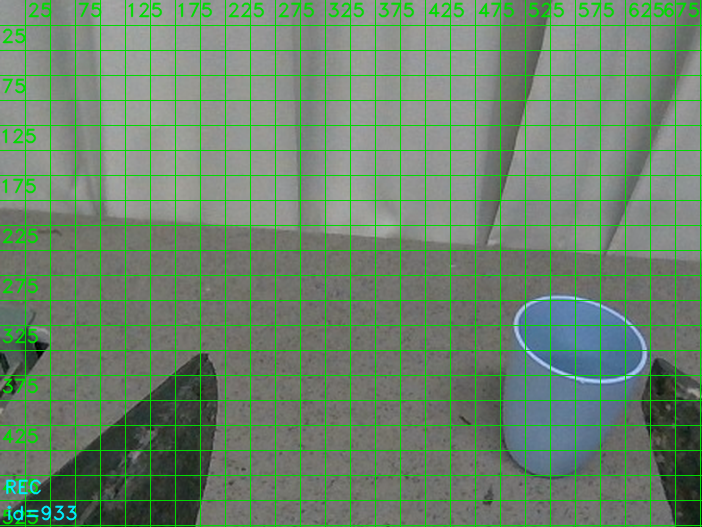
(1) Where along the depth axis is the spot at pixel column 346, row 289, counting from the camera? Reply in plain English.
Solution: The spot at pixel column 346, row 289 is at a depth of 58.3 cm.
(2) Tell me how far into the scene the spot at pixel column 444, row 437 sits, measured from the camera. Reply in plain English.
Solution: The picture puts the spot at pixel column 444, row 437 at a depth of 44.2 cm.
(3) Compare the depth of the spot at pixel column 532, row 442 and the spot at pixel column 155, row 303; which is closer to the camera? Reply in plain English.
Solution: Checking the spot at pixel column 532, row 442 against the spot at pixel column 155, row 303, the one with less depth is the spot at pixel column 532, row 442.
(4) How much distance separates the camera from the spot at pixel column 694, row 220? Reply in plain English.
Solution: The spot at pixel column 694, row 220 appears at a camera distance of 63.0 cm.
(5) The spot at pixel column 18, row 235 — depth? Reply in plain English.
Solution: The z-distance from the camera to the spot at pixel column 18, row 235 is 63.4 cm.
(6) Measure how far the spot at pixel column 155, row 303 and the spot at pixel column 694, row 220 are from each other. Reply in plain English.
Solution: The direct distance between the spot at pixel column 155, row 303 and the spot at pixel column 694, row 220 works out to 53.3 cm.
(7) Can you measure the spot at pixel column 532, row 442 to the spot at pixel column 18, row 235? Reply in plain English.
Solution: The spot at pixel column 532, row 442 and the spot at pixel column 18, row 235 sit about 52.7 cm from each other.
